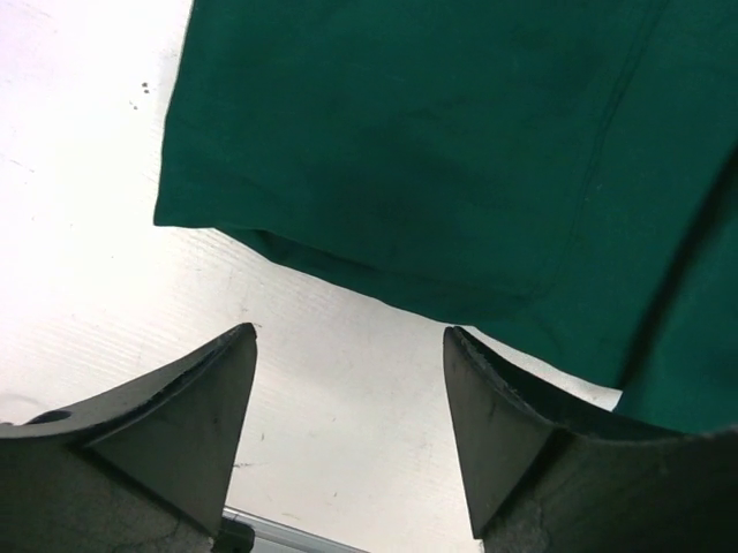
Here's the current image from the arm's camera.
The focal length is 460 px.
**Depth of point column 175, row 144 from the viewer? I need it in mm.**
roughly 216 mm

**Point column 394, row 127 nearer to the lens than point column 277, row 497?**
yes

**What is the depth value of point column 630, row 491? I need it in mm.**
roughly 50 mm

